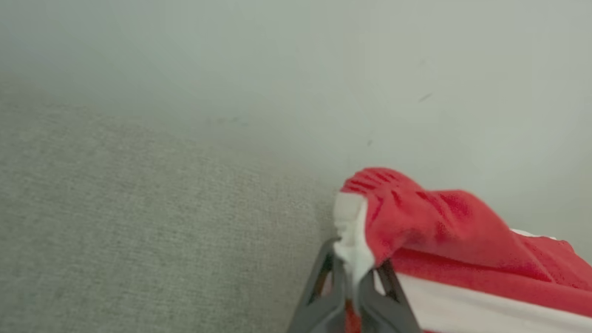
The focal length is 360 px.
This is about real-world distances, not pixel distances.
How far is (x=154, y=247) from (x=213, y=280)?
25mm

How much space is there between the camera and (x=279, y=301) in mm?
144

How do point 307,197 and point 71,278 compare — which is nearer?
point 71,278

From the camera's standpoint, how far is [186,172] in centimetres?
18.6

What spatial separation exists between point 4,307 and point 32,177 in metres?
0.056

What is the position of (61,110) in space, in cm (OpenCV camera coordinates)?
(-11.0, -2.5, 18.9)

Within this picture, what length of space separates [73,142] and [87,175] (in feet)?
0.074

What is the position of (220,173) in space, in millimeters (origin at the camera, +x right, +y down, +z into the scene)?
(-38, 4, 195)

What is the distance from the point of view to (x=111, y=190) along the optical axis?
158mm

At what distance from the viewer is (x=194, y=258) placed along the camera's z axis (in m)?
0.146

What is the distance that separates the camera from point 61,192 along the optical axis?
0.149 m

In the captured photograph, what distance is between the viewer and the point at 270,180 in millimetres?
208

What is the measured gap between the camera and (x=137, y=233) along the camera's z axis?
14.6 cm

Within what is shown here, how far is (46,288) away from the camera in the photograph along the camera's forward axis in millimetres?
118

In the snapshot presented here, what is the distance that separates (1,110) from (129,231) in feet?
0.280

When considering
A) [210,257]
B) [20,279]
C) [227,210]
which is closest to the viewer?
[20,279]

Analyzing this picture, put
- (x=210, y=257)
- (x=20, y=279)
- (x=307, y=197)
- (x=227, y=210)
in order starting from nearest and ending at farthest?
1. (x=20, y=279)
2. (x=210, y=257)
3. (x=227, y=210)
4. (x=307, y=197)

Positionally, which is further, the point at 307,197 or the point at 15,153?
the point at 307,197

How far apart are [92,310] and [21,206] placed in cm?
4.9

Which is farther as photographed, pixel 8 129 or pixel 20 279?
pixel 8 129

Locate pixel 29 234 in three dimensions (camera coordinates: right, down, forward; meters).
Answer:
(-0.090, 0.023, 0.130)

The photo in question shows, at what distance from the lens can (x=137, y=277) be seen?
0.432 ft
